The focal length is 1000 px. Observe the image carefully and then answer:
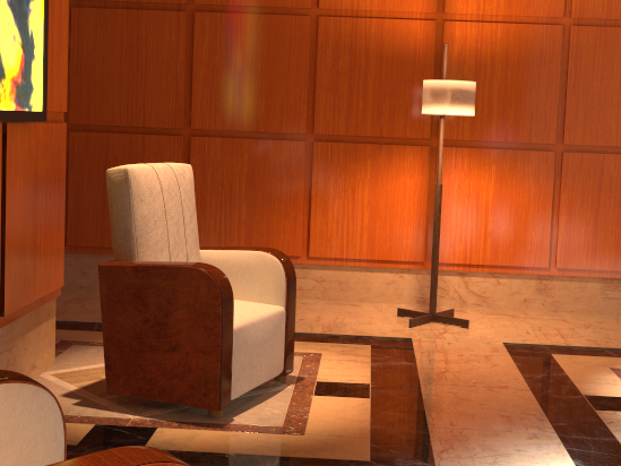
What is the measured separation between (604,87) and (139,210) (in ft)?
11.4

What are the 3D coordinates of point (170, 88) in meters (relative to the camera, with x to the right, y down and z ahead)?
(-0.91, -0.93, 6.48)

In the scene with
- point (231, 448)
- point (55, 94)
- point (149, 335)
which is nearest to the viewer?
point (231, 448)

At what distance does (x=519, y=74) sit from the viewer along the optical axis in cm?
634

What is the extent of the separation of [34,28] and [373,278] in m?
3.27

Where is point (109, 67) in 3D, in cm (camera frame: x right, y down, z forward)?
(-130, -107, 649)

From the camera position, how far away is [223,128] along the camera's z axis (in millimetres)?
6491

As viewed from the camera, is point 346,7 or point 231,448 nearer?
point 231,448

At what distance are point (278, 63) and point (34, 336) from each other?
8.96ft

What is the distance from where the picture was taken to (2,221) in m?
3.94

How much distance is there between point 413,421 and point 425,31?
311 cm

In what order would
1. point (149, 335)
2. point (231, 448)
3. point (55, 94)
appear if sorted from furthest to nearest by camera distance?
point (55, 94) → point (149, 335) → point (231, 448)

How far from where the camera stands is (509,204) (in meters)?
6.43

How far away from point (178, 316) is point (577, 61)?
3.54 metres

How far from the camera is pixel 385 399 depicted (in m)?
4.31

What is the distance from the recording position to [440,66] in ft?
20.9

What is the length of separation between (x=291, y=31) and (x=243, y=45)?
0.32 metres

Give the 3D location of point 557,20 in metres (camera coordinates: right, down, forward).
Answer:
(1.57, -1.35, 6.31)

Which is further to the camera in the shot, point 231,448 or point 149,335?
point 149,335

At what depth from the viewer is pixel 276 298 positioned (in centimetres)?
445

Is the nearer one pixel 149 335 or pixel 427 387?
pixel 149 335

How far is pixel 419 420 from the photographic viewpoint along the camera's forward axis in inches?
159

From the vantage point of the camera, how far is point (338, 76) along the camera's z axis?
6407 millimetres
